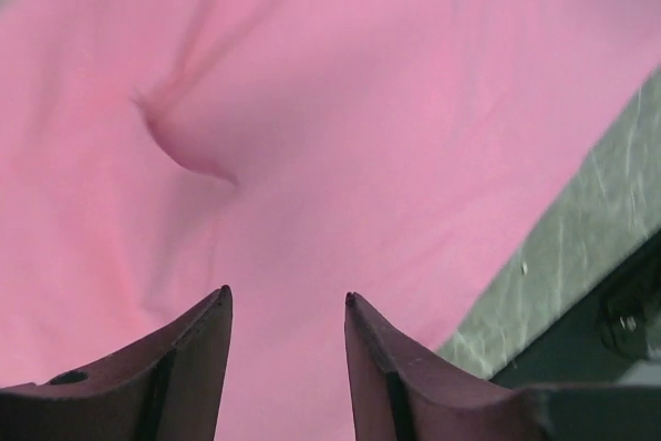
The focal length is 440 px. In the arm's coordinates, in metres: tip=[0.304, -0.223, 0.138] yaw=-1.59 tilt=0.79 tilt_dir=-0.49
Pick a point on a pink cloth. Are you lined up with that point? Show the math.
Pink cloth: pixel (300, 143)
Going straight down, the gripper lands at: (207, 239)
Error right in the image ≈ 0.062 m
Error up in the image ≈ 0.059 m
Image right, in the arm's axes = (cos(yaw), sin(yaw)) = (cos(-1.59), sin(-1.59)) = (-0.019, -1.000)
Image up, in the arm's axes = (-sin(yaw), cos(yaw)) = (1.000, -0.019)
Move = error right × image right + error up × image up = 0.062 × (-0.019, -1.000) + 0.059 × (1.000, -0.019) = (0.058, -0.063) m
Target = tip + move = (0.304, -0.223) + (0.058, -0.063) = (0.362, -0.286) m
Length of the move = √(0.058² + (-0.063)²) = 0.086 m
Lined up (within 0.02 m)? 0.086 ≥ 0.02, so no
